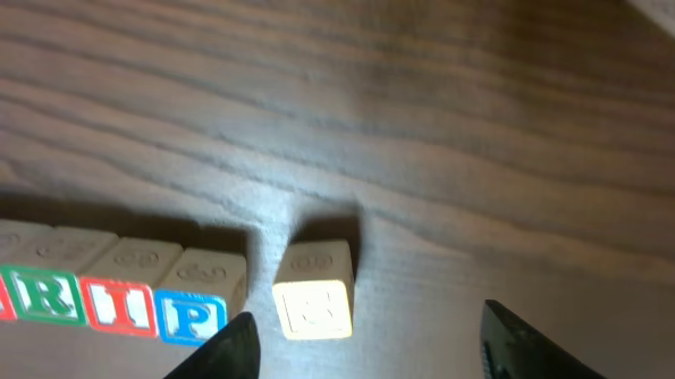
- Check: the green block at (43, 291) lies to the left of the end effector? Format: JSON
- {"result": true}
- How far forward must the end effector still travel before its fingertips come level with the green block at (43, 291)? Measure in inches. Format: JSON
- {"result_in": 2.0}
